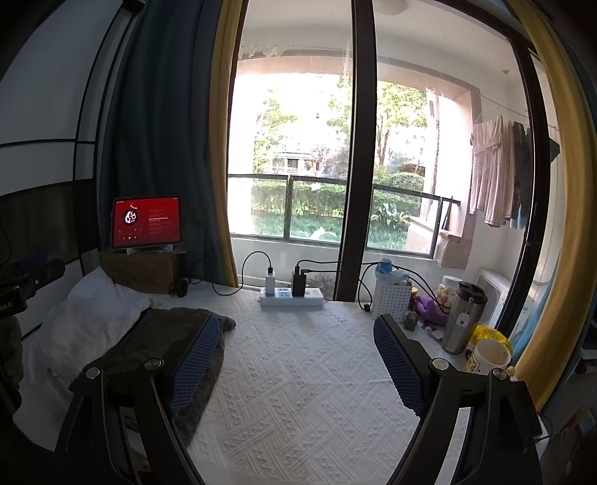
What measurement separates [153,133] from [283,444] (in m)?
0.92

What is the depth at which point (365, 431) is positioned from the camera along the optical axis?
27.2 cm

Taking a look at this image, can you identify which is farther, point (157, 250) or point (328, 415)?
point (157, 250)

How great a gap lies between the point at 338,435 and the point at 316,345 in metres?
0.24

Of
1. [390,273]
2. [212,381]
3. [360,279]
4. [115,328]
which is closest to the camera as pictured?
[212,381]

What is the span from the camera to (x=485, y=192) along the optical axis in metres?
1.20

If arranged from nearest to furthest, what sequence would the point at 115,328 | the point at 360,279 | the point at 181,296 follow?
the point at 115,328 < the point at 181,296 < the point at 360,279

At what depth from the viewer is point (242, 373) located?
39.2cm

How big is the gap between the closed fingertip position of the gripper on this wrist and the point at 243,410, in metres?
0.30

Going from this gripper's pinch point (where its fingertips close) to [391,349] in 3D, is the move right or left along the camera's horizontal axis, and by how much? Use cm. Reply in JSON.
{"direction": "right", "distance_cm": 4.3}

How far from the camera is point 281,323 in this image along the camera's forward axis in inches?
22.55

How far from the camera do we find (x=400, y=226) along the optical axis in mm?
1942

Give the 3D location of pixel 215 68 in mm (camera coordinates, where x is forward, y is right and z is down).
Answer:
(439, -220, -507)

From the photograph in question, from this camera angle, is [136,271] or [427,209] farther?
[427,209]

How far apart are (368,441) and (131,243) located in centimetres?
75.3

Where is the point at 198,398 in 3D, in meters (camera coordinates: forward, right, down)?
(0.303, -0.164, 0.239)

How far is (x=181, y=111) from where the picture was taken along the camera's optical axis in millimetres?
529

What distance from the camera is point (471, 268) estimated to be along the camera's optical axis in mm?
1722

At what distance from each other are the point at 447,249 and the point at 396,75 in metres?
1.51

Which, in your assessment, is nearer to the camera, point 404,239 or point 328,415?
point 328,415

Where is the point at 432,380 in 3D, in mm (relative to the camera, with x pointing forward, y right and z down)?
(66, 51, 47)

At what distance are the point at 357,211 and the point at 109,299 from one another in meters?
0.74

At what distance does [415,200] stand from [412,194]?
0.07m

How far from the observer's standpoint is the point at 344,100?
715 millimetres

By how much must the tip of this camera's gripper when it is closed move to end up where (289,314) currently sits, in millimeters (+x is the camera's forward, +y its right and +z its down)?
(487, -20, 125)

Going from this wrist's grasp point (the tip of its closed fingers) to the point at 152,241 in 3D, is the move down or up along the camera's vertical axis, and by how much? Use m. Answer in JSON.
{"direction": "up", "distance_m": 0.078}

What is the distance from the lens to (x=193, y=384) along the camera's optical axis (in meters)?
0.08
